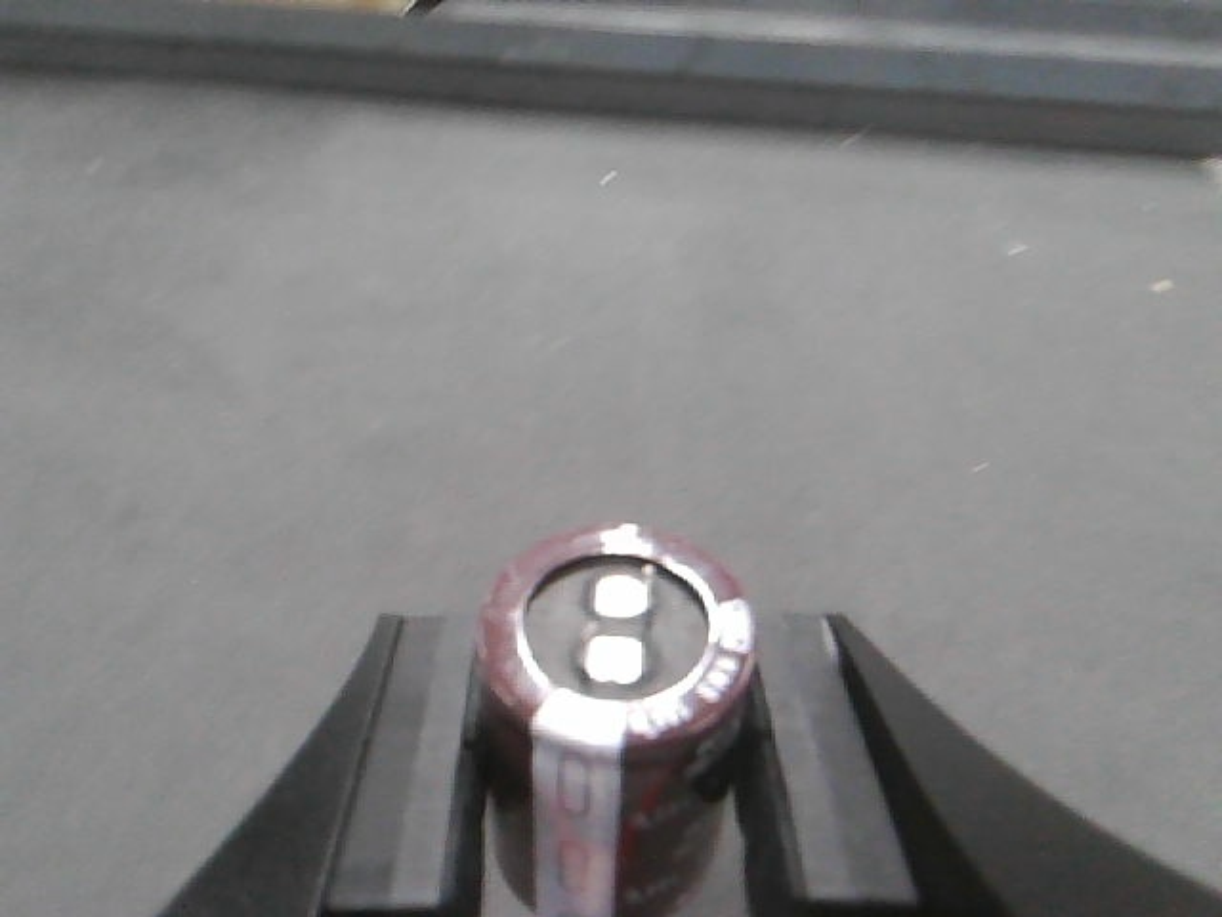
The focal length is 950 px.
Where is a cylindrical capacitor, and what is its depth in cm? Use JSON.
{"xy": [617, 635], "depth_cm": 10.2}
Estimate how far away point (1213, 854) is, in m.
0.35
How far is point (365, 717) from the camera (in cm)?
9.4
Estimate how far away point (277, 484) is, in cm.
49.0
